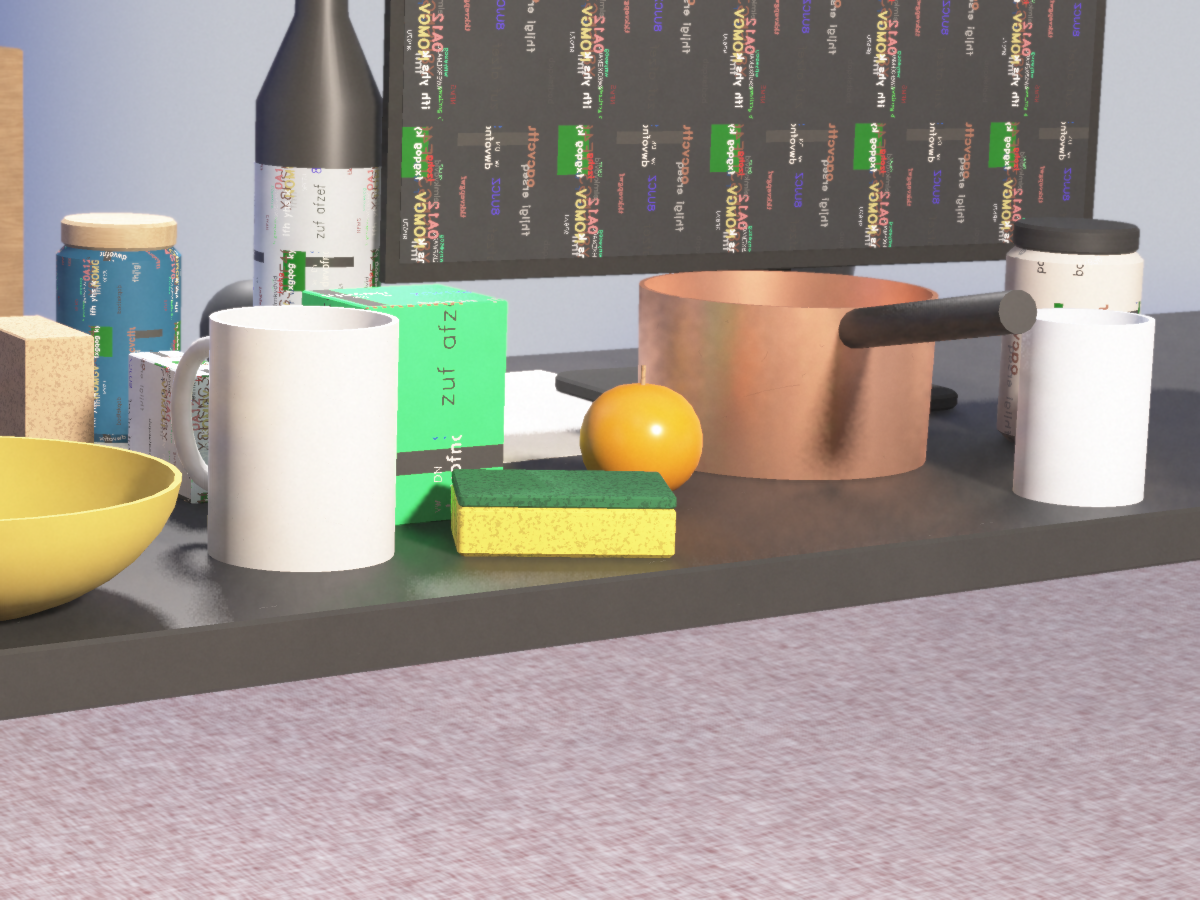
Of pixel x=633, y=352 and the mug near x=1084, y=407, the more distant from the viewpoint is pixel x=633, y=352.
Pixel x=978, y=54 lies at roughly 1.91 m from the camera.
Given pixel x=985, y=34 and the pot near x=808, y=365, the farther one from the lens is pixel x=985, y=34.
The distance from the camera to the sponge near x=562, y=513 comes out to 1.38 m.
